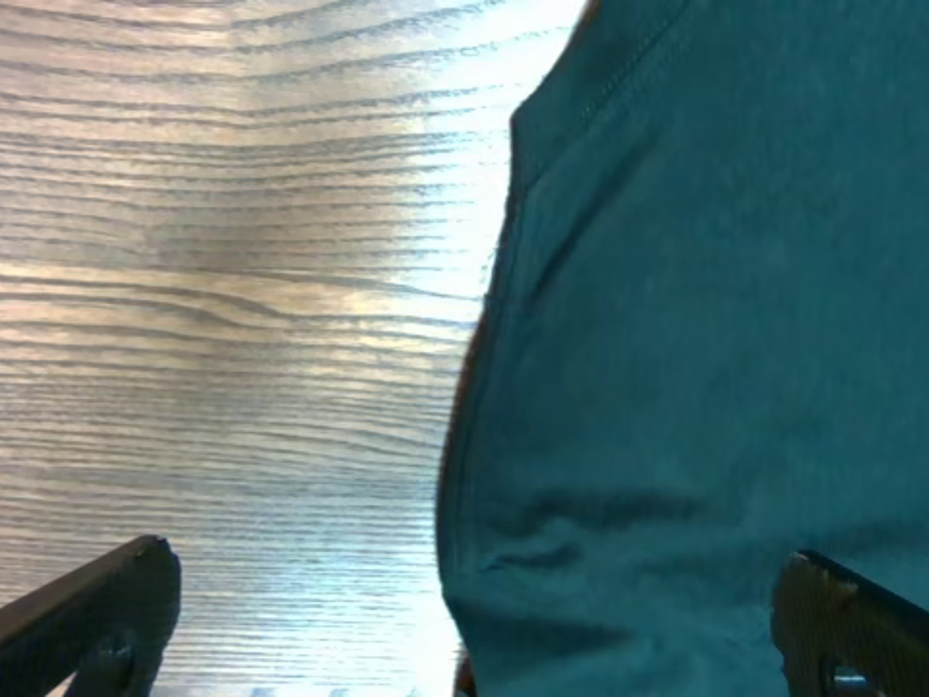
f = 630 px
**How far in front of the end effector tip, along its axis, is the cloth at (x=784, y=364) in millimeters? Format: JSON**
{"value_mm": 135}

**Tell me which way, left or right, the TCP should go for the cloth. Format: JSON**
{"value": "right"}

